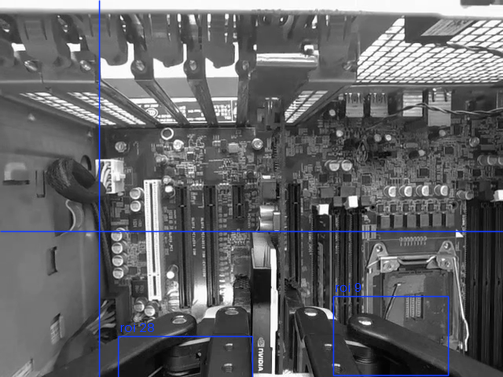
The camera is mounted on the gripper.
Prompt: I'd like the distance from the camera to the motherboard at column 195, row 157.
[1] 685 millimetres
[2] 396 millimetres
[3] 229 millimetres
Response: 3

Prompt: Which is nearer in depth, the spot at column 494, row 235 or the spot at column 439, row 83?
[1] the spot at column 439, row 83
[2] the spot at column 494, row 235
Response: 1

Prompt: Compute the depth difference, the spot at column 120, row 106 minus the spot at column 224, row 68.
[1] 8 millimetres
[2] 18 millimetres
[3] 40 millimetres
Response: 3

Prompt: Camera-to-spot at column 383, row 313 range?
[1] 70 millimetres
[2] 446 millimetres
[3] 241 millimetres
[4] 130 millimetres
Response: 3

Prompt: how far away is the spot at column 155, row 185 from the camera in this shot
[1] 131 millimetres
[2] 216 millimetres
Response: 2

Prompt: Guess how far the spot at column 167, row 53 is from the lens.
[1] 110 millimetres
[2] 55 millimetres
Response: 1

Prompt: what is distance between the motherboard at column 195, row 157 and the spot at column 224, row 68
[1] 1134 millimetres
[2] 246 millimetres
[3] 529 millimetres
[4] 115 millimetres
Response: 4

